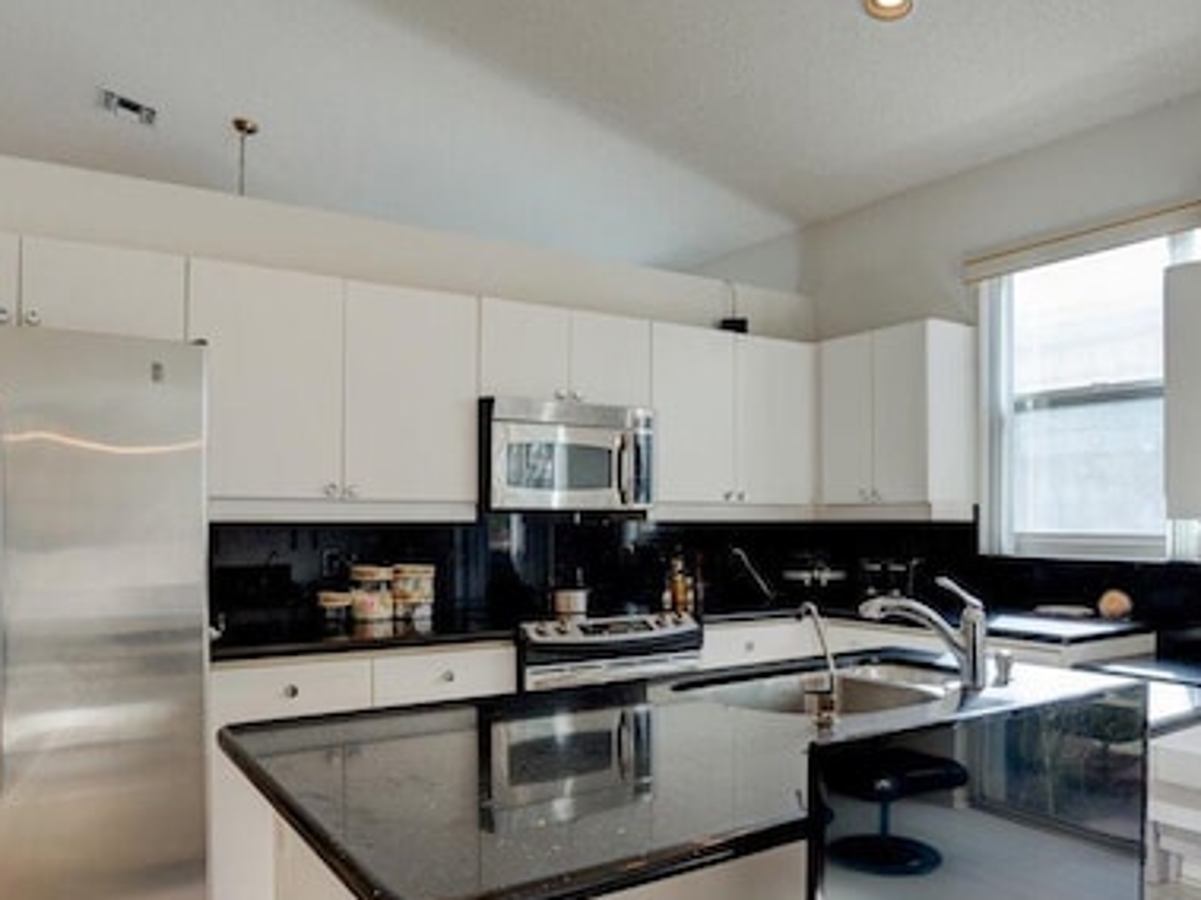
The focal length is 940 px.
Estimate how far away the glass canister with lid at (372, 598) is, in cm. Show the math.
Opposite edges: (372, 564), (373, 625)
Real size ≈ 22.2 cm
Size in pixels = √((373 - 372)² + (625 - 564)²) = 61 px
Distance = focal length × real size / size in pixels = 940 × 22.2 / 61 = 342.1 cm
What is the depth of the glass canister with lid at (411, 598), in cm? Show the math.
Opposite edges: (419, 563), (417, 633)
Real size ≈ 26.4 cm
Size in pixels = √((419 - 417)² + (633 - 563)²) = 70 px
Distance = focal length × real size / size in pixels = 940 × 26.4 / 70 = 354.5 cm
